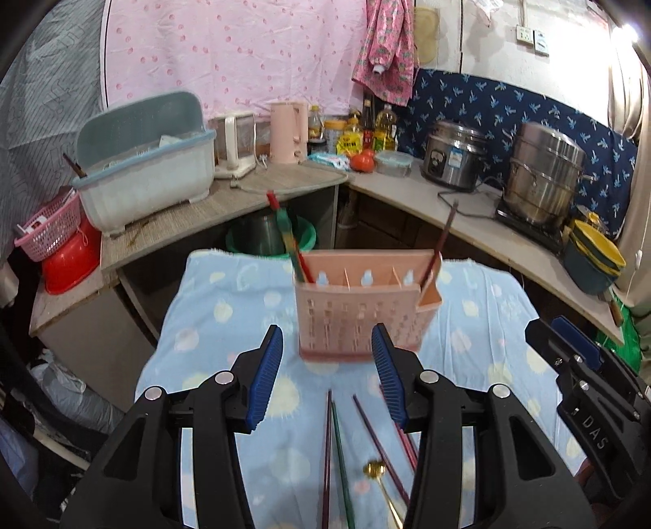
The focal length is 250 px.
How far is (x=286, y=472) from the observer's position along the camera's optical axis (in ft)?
0.694

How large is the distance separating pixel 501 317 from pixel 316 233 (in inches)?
30.70

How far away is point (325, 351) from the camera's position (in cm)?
32.8

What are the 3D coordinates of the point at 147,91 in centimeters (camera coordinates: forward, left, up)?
(49.2, 56.6, 54.5)

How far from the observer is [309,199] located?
3.145 feet

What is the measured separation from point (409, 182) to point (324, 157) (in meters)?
0.352

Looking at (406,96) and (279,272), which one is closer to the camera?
(279,272)

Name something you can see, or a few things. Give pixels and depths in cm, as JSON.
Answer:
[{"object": "blue-cloth tabletop", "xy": [488, 326], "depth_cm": 37.8}, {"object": "gold spoon", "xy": [376, 470], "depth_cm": 20.8}]

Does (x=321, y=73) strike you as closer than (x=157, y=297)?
No

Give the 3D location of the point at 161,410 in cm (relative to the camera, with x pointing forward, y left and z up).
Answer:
(5.5, 5.1, -4.6)

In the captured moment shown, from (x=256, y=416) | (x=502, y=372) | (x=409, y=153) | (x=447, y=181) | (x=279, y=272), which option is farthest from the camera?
(x=409, y=153)

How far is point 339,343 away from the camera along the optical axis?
317 millimetres

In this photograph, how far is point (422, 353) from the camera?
35.0 cm

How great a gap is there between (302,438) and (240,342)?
0.174 metres

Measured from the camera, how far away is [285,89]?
84.7cm

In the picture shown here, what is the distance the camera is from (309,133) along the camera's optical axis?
3.368 ft

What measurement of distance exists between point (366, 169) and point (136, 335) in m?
0.988

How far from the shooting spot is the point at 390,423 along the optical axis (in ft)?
0.868
